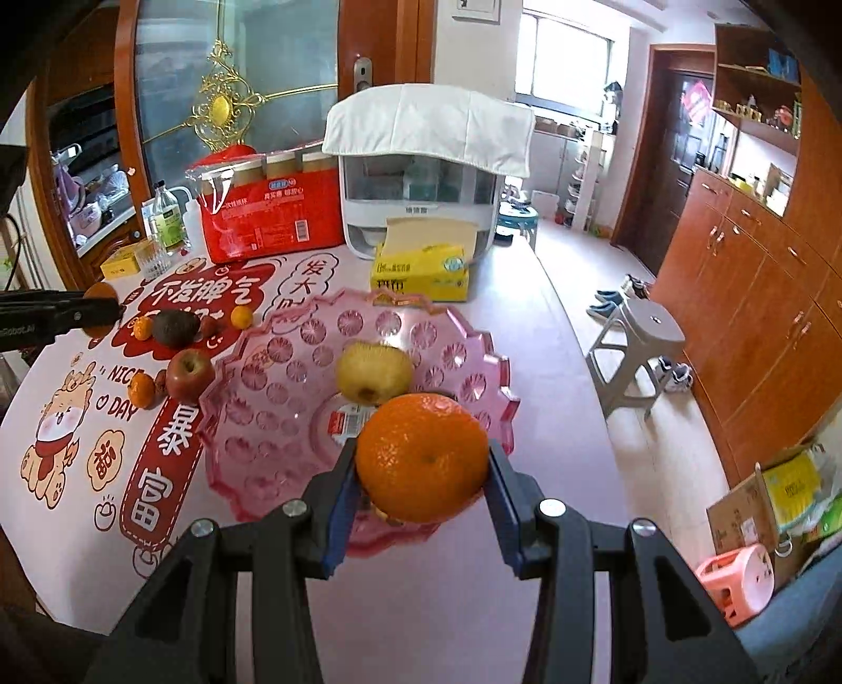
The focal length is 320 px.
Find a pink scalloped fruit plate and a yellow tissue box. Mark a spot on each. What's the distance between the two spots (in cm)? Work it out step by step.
Pink scalloped fruit plate: at (270, 402), depth: about 29.2 cm
Yellow tissue box: at (434, 271), depth: about 41.7 cm
Gap across the image: about 23.1 cm
Depth gap = 41.7 - 29.2 = 12.5 cm
Total distance = sqrt(gap across the image^2 + depth gap^2) = sqrt(23.1^2 + 12.5^2) = 26.3 cm
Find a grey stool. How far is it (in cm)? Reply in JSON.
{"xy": [650, 329], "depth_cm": 96.3}
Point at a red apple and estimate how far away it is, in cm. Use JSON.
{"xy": [191, 371], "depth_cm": 29.4}
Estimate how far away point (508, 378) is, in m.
0.27
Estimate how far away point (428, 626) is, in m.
0.18
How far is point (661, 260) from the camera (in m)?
2.02
